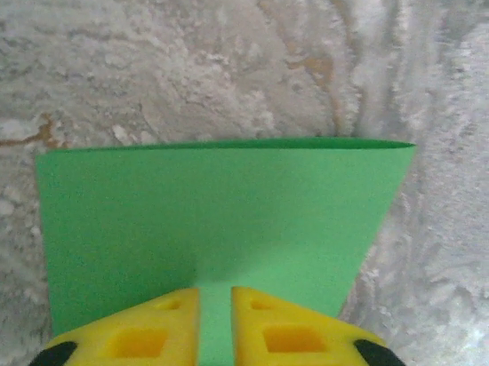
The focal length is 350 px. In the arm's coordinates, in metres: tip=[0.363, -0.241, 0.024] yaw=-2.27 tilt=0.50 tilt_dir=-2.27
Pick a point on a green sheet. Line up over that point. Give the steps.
Green sheet: at (278, 217)
Where the gripper would land: (205, 294)
Error right in the image ≈ 0.021 m
Error up in the image ≈ 0.022 m
Image right, in the arm's axes = (cos(yaw), sin(yaw)) = (cos(-2.27), sin(-2.27)) = (-0.644, -0.765)
Image up, in the arm's axes = (-sin(yaw), cos(yaw)) = (0.765, -0.644)
Move = error right * image right + error up * image up = 0.021 * (-0.644, -0.765) + 0.022 * (0.765, -0.644) = (0.003, -0.030) m
Goal = tip + move = (0.363, -0.241) + (0.003, -0.030) = (0.366, -0.271) m
Distance to move = sqrt(0.003^2 + (-0.030)^2) = 0.030 m
Already lined up (within 0.02 m)? 0.030 >= 0.02, so no
